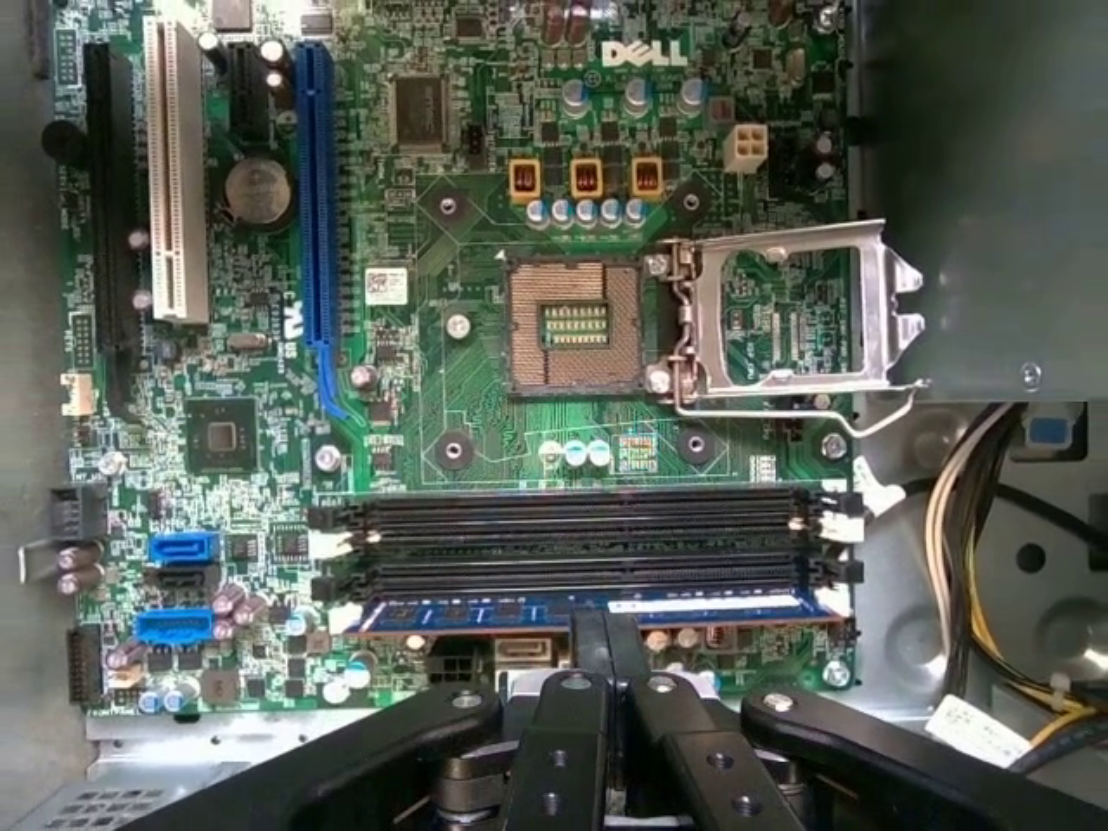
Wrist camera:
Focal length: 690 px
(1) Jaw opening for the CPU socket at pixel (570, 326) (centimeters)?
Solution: Roughly 4.1cm
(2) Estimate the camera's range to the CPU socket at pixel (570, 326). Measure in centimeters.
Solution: Roughly 21.1cm
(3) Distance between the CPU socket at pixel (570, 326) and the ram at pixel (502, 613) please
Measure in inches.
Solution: Roughly 3.5in
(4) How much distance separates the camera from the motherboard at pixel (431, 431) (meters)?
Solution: Roughly 0.212m
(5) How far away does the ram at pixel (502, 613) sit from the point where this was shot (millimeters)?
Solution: Roughly 198mm
